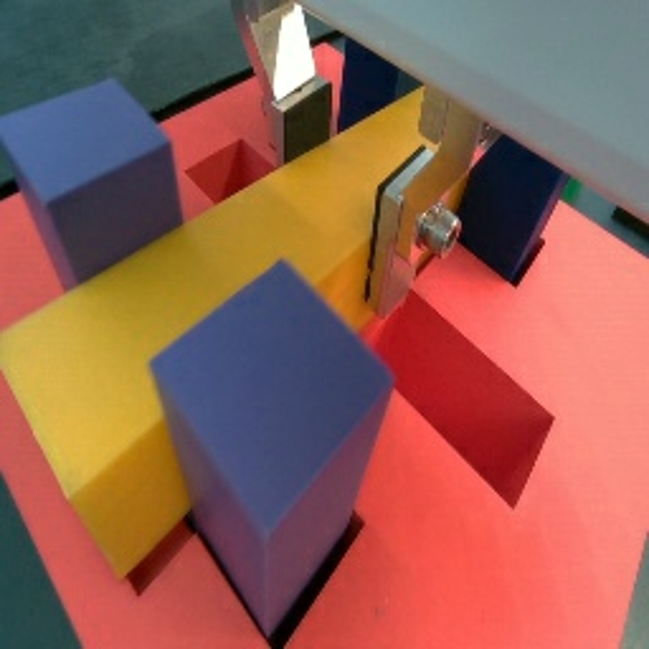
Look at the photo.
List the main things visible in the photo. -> Yellow bar, blue blocks, red slotted board, metal gripper fingers
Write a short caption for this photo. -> Gripper holding a yellow bar over a red board
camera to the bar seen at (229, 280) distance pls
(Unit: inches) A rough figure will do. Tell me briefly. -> That's 4 in.
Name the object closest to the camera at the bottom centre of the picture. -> It is a blue-purple rectangular block standing upright.
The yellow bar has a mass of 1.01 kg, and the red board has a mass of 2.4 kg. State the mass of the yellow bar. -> The yellow bar has a mass of 1.01 kg.
